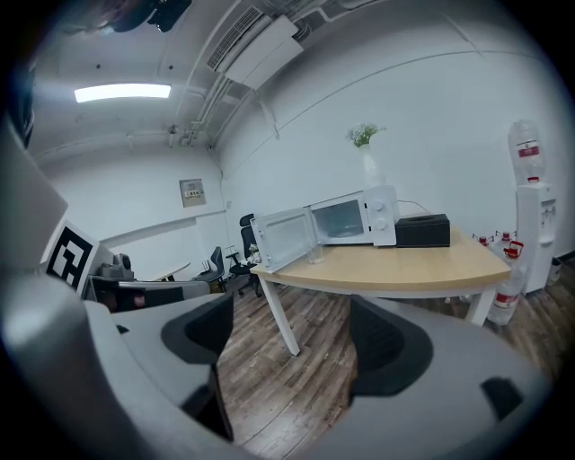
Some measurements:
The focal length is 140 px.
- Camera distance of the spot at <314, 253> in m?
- roughly 0.56m
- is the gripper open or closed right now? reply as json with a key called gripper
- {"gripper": "open"}
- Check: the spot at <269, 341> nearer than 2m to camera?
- yes
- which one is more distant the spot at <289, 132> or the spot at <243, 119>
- the spot at <243, 119>
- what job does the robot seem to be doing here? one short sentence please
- it seems to be doing a task with the microwave, maybe putting something in, taking something out or closing it.
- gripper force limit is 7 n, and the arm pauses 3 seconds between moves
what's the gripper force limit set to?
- 7 n
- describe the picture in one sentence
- a wide fisheye view from a gripper in a white-walled room with a wood-look floor, showing a light wooden table holding a white appliance with its door open, a black box and a white vase of greenery, with office chairs and a water dispenser further off.
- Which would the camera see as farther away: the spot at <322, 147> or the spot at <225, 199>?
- the spot at <225, 199>
